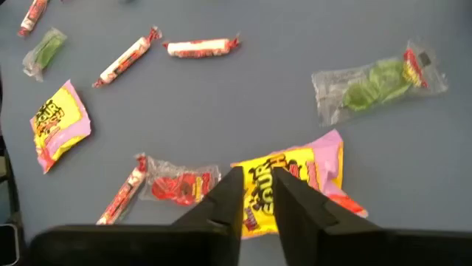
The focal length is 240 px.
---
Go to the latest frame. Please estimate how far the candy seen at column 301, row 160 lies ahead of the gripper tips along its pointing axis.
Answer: about 41 millimeters
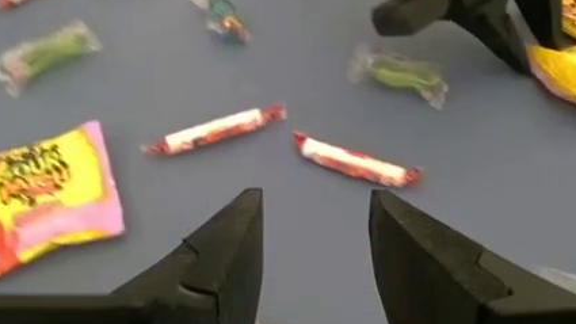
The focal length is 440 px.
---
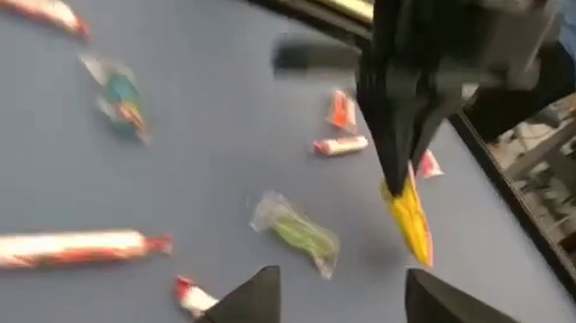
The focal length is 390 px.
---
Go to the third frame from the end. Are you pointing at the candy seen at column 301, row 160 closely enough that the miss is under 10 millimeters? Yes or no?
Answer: no
